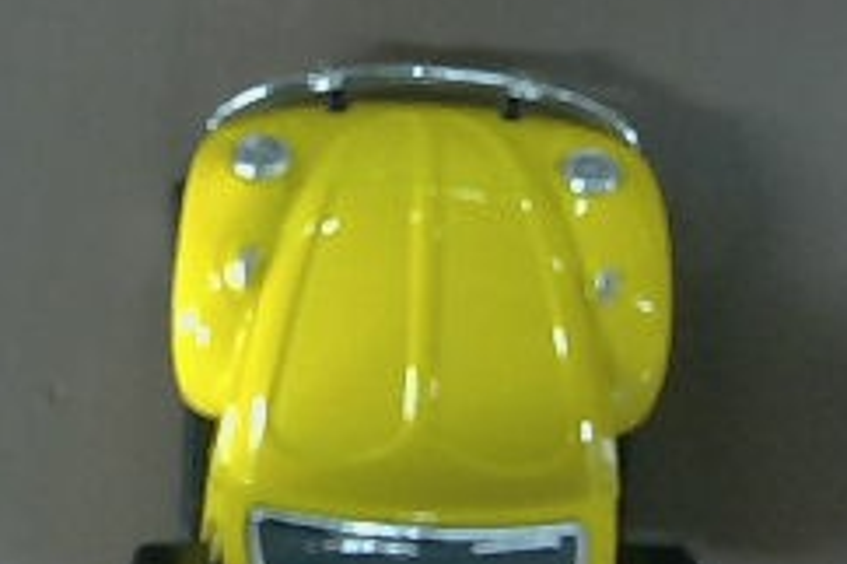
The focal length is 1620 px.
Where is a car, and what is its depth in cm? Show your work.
Pixel: (425, 250)
Edge pixels: (208, 479), (617, 479)
Size in pixels = 617 − 208 = 409 px
Physical size ≈ 3.6 cm
Distance = focal length × physical size ÷ size in pixels = 1620 × 3.6 ÷ 409 = 14.3 cm
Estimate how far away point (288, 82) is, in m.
0.167
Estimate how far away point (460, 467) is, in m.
0.142
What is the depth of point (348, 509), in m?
0.141
